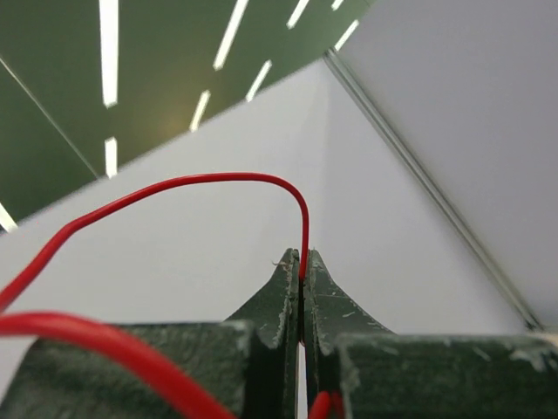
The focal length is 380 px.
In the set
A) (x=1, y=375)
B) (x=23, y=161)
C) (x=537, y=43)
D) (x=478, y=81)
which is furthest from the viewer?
(x=23, y=161)

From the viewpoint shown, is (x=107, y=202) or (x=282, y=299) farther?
(x=107, y=202)

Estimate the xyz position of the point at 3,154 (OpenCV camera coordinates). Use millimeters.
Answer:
(-1659, -330, 2360)

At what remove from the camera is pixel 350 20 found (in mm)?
3766

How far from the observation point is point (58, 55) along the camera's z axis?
2.226 m

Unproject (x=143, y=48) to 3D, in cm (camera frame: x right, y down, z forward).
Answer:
(-89.2, -106.3, 253.0)

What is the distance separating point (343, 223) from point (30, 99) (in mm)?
2210

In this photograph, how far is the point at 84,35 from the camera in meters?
2.231

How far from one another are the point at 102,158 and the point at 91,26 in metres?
1.052

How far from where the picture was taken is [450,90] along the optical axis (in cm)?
84.4

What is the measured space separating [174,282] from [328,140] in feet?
1.655

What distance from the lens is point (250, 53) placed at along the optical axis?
326.3 centimetres

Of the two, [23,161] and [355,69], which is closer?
[355,69]

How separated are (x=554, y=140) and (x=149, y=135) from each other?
2.967 meters

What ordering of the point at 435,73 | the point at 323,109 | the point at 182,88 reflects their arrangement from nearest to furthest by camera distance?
1. the point at 435,73
2. the point at 323,109
3. the point at 182,88

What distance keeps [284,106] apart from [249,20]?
238.0 centimetres

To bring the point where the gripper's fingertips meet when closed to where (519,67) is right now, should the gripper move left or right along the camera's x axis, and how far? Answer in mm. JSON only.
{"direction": "right", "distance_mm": 468}

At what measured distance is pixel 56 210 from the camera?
0.681 meters

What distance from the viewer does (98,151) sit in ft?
9.530

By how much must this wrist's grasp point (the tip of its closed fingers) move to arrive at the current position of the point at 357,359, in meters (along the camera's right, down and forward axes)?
(-0.003, -0.006, -0.117)

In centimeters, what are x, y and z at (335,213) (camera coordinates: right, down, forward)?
(13.5, 0.9, 89.7)

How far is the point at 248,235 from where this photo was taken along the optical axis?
79.6cm

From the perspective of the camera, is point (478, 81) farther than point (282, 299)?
Yes

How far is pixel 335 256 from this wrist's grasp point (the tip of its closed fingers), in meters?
0.728

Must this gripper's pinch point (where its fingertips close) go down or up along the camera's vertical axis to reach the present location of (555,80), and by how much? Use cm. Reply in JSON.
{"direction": "up", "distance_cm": 26.5}

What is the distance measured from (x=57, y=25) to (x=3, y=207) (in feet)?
4.067

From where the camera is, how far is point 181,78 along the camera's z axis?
295.3cm
